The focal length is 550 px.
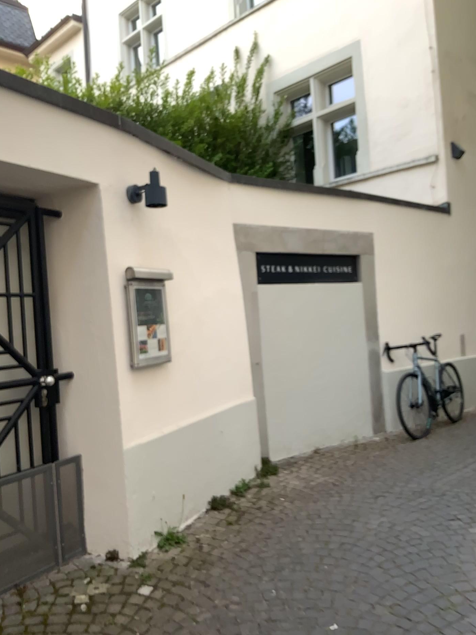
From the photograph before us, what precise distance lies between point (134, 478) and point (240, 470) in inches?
55.8

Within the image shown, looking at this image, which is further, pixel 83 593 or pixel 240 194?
pixel 240 194

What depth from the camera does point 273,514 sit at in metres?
3.67

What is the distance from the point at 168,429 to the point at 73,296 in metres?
1.01

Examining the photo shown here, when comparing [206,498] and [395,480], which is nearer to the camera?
[206,498]

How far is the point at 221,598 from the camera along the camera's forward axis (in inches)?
105

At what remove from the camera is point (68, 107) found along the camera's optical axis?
2.94 meters

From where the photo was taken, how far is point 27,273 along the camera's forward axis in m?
3.13

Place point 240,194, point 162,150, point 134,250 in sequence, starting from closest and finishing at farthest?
point 134,250
point 162,150
point 240,194

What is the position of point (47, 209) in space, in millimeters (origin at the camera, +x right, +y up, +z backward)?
(-1115, 633, -3235)

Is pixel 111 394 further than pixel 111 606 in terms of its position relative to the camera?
Yes

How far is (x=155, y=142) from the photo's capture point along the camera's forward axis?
371cm

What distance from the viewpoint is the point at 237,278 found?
4.69 metres

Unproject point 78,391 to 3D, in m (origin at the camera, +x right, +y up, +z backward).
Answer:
(-0.93, -0.43, -3.21)

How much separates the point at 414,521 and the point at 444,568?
1.85ft

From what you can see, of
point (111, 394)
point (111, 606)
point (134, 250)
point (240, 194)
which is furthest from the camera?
point (240, 194)

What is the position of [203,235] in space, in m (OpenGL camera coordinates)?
(-0.26, 0.63, -4.23)

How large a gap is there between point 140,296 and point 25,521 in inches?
54.1

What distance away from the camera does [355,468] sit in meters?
4.55

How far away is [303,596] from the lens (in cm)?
267

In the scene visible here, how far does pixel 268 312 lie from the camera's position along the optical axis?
16.4ft

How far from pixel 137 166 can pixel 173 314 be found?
98 cm

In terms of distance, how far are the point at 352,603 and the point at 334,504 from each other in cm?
121
